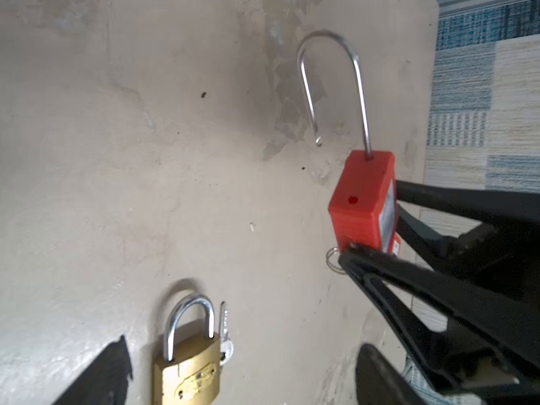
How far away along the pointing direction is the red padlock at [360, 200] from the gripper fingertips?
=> Around 5.9 centimeters to go.
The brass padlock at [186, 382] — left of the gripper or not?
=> Yep.
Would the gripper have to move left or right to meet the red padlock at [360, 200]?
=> Right, judging by the image.
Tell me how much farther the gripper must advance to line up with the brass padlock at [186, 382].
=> 6.4 centimeters.
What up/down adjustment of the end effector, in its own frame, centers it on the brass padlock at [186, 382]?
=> Move 10.5 centimeters down.
